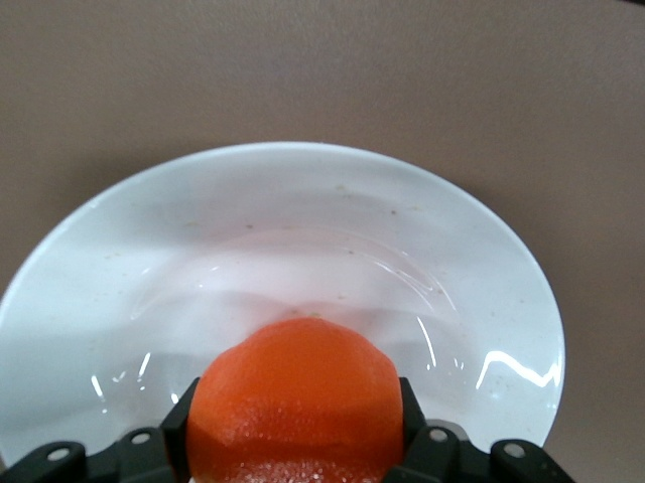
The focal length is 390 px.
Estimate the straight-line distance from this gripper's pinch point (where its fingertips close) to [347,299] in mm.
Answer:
44

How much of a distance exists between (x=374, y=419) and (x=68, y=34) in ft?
0.51

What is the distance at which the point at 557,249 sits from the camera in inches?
6.81

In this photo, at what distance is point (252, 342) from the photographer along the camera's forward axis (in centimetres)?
13.8

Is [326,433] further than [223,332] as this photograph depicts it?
No

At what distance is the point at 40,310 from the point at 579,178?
21.4 cm

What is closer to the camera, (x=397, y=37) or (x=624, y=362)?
(x=397, y=37)

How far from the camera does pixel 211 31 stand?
130mm

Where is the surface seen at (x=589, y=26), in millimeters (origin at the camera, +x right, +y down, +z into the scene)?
(95, -79, 140)

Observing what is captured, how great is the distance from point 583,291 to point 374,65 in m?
0.14

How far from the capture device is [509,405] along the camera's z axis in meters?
0.17

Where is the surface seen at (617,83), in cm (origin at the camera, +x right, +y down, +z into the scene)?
(11.2, -6.3, 14.9)

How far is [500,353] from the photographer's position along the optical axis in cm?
16.9

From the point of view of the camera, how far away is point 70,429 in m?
0.16

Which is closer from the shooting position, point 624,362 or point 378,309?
point 378,309

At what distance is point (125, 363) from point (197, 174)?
0.10m

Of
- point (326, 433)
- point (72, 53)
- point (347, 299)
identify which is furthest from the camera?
point (347, 299)

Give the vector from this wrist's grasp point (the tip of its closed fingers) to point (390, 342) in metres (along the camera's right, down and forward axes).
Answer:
(0.040, -0.018, 0.012)

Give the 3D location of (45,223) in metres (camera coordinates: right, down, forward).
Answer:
(-0.108, -0.008, 0.149)

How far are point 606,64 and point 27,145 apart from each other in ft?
0.70

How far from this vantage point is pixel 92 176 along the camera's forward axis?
14.4 centimetres

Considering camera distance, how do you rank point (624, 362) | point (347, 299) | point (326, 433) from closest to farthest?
1. point (326, 433)
2. point (347, 299)
3. point (624, 362)

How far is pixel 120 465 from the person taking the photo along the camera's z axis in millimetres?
98

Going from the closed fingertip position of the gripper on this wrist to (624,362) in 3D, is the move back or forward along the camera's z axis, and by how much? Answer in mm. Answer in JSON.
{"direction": "forward", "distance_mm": 37}

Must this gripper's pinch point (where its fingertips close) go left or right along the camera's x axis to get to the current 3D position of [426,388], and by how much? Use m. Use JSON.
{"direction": "right", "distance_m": 0.058}

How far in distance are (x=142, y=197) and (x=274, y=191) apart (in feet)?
0.14

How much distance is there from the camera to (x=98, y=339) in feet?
0.51
